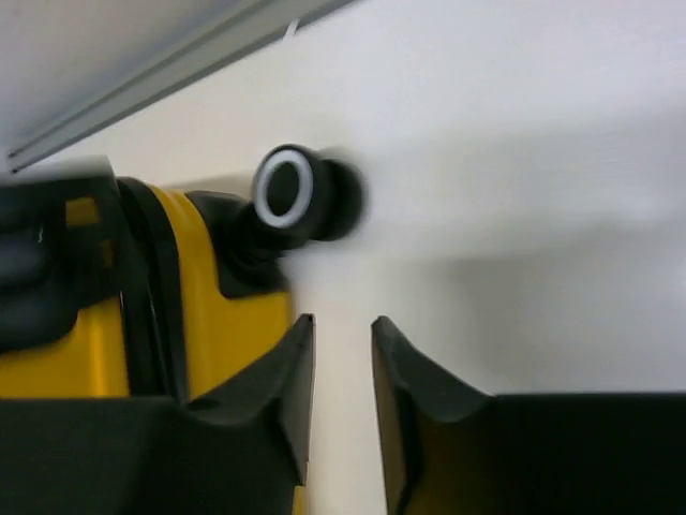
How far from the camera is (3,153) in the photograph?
0.712 m

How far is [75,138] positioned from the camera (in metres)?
0.539

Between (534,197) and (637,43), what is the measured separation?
7.6 centimetres

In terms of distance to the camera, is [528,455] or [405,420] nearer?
[528,455]

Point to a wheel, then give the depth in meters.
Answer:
[284,188], 0.251 meters

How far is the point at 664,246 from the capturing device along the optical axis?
0.592 ft

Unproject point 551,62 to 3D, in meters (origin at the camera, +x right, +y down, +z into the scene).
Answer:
(0.097, -0.096, 0.201)

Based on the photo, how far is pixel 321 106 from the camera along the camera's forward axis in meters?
0.289

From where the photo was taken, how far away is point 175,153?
0.403 m

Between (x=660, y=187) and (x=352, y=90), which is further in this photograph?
(x=352, y=90)

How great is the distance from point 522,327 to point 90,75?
0.526 m

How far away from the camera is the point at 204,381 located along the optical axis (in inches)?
9.32

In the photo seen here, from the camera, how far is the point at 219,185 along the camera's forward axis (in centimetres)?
36.5

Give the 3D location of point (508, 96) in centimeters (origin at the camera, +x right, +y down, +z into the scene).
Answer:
(8.1, -8.5, 21.4)

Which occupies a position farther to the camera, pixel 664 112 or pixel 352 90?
pixel 352 90

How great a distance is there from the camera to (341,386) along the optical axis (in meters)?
0.297

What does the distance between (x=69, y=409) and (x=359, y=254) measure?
0.248 meters

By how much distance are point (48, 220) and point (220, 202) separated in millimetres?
116
